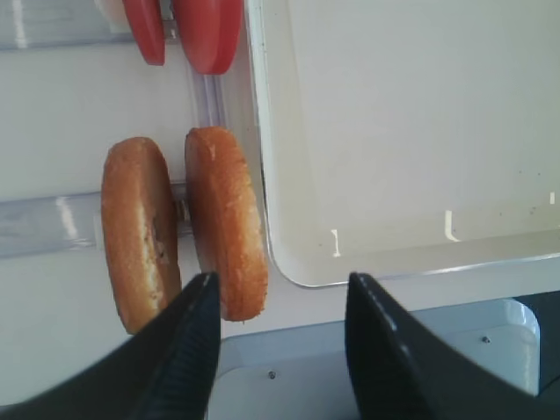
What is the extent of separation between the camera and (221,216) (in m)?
0.175

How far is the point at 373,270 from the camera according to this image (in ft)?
0.940

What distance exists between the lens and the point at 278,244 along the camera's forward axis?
0.279 metres

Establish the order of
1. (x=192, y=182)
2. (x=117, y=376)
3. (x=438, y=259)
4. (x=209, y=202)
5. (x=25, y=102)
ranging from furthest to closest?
(x=438, y=259) > (x=25, y=102) > (x=192, y=182) > (x=209, y=202) > (x=117, y=376)

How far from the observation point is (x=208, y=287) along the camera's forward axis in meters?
0.106

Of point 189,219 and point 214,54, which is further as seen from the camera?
point 189,219

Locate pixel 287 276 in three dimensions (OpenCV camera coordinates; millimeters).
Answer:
(4, 40, 265)

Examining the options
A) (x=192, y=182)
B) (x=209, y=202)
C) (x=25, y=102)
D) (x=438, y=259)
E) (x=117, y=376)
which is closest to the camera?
(x=117, y=376)

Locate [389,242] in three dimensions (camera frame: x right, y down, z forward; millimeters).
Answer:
(74, 22, 292)

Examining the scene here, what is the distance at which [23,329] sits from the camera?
268 millimetres

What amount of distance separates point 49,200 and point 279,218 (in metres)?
0.136

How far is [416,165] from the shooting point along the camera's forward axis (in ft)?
0.928

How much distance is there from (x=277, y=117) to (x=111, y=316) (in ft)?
0.531

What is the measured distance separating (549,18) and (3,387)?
0.416m

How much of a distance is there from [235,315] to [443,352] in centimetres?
12.6

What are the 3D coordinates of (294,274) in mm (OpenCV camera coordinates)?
(9, 40, 269)

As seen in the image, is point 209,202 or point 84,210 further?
point 84,210

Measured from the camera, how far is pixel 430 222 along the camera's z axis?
29.2cm

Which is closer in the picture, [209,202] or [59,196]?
[209,202]

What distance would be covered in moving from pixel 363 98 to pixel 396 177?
0.056m

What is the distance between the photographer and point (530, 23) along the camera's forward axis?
0.894 ft

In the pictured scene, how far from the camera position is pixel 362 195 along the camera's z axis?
28.2 cm
